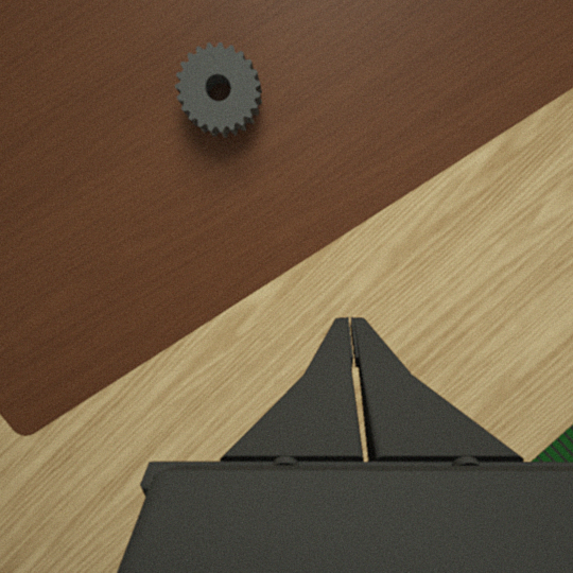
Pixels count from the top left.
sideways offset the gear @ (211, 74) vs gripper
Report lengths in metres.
0.065 metres left.
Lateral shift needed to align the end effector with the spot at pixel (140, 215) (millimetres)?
108 millimetres left.
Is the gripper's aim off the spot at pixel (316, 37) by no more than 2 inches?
No.
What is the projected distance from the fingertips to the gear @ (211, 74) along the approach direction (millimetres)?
111 millimetres.
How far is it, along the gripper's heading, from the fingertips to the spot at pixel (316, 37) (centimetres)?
13.5 centimetres.
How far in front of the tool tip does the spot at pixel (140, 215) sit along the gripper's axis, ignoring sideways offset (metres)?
0.091 metres.
